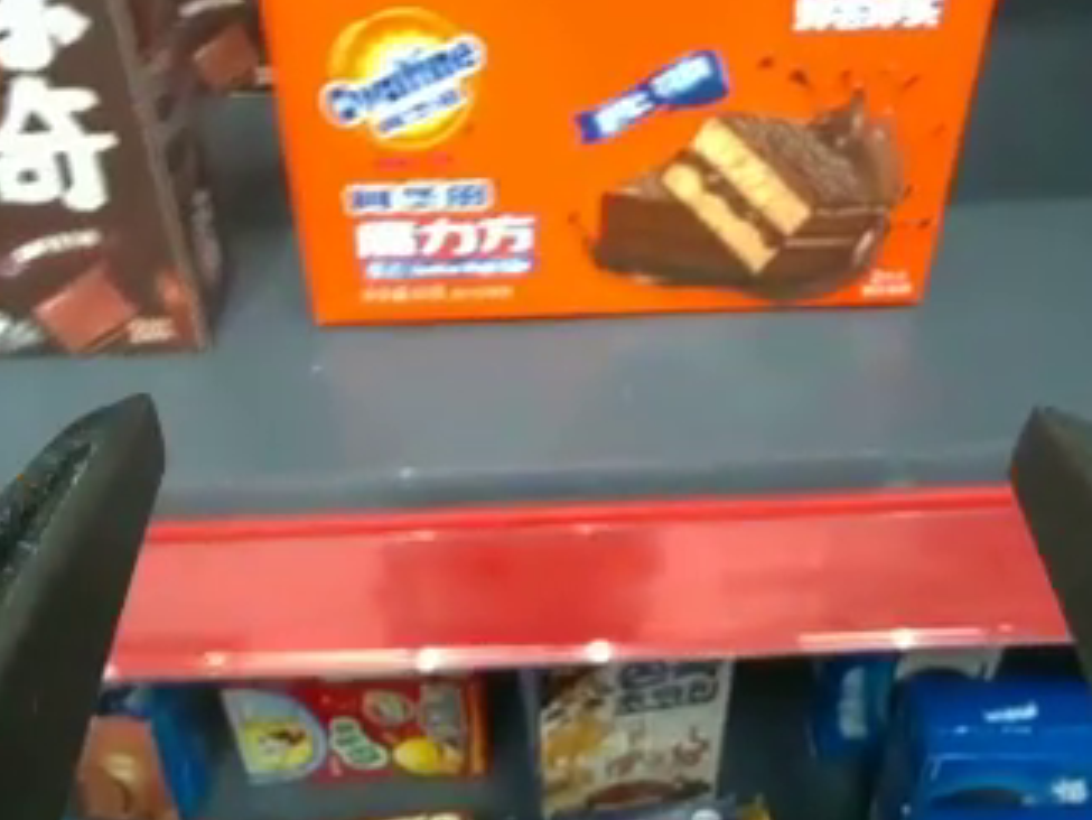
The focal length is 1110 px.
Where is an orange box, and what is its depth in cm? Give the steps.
Pixel: (623, 102)
Opposite edges: (281, 122), (969, 97)
Apparent size = sqrt((969 - 281)^2 + (122 - 97)^2) = 688 px
Physical size ≈ 17.1 cm
Depth = focal length * physical size / apparent size = 1110 * 17.1 / 688 = 27.6 cm
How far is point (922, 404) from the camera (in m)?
0.29
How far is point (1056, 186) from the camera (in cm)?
36.9
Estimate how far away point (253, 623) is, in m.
0.27
